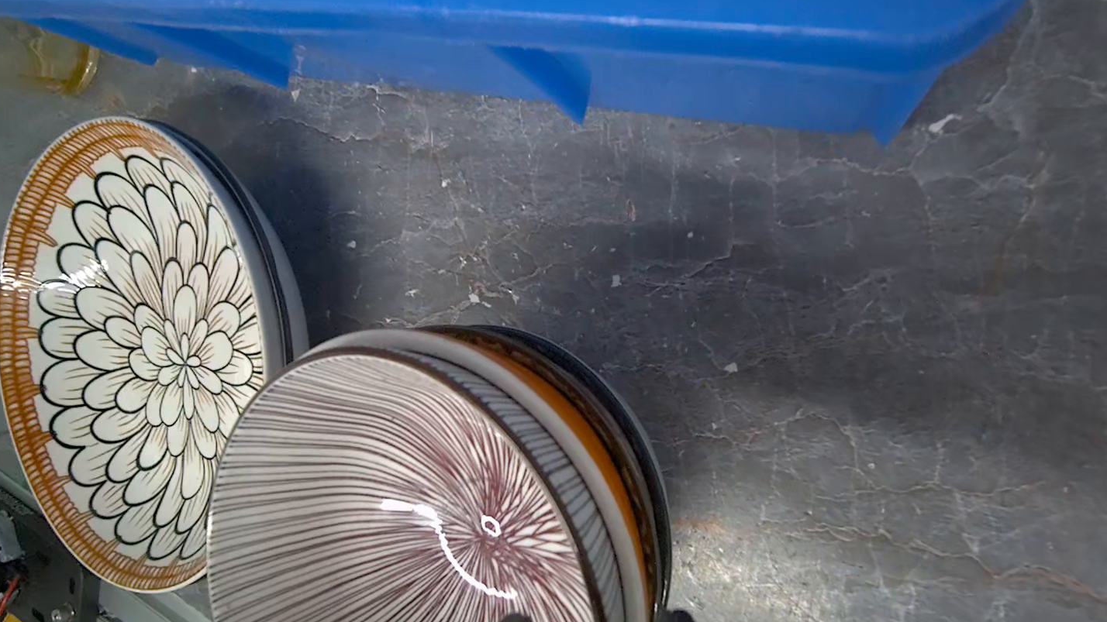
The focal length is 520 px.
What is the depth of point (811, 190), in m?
0.174
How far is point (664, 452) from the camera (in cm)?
19.8
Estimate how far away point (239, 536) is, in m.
0.139
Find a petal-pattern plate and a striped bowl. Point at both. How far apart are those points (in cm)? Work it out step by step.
Petal-pattern plate: pixel (142, 351), depth ≈ 28.3 cm
Striped bowl: pixel (391, 536), depth ≈ 15.8 cm
Offset in the image plane ≈ 19.2 cm
Depth offset = 28.3 − 15.8 = 12.5 cm
Straight-line distance = √(offset in the image plane² + depth offset²) = √(19.2² + 12.5²) = 22.9 cm
